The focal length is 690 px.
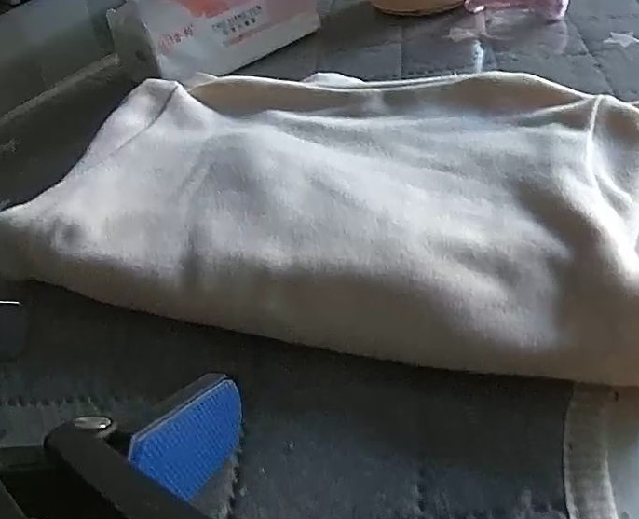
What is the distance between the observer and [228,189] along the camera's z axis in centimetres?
27.3

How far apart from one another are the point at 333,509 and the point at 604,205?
0.133m

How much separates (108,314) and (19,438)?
6.4 centimetres

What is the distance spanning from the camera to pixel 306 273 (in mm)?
225

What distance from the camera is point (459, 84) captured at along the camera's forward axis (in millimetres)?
300

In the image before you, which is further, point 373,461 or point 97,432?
point 373,461

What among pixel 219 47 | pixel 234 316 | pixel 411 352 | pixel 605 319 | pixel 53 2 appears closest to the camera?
pixel 605 319

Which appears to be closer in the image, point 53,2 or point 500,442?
point 500,442

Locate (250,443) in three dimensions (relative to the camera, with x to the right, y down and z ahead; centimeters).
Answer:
(-2.3, 5.6, 20.8)

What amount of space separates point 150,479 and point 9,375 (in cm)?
20.3

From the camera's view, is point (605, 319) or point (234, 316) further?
point (234, 316)

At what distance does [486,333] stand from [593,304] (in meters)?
0.032

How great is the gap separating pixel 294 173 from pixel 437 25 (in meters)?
0.222

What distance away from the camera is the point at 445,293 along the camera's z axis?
20.6cm

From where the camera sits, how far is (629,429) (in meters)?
0.178

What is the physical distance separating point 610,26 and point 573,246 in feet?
0.816

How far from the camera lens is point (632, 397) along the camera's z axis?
0.610 feet

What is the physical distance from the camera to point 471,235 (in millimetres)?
223

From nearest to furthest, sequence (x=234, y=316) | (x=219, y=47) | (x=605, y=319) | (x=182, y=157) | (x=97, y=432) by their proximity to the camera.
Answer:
(x=97, y=432) → (x=605, y=319) → (x=234, y=316) → (x=182, y=157) → (x=219, y=47)

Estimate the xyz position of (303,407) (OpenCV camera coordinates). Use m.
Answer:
(-0.006, 0.046, 0.213)

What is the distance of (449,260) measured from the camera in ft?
0.704

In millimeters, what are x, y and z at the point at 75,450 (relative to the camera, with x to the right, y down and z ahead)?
(-34, 25, 87)

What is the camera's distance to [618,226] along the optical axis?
20.9 cm
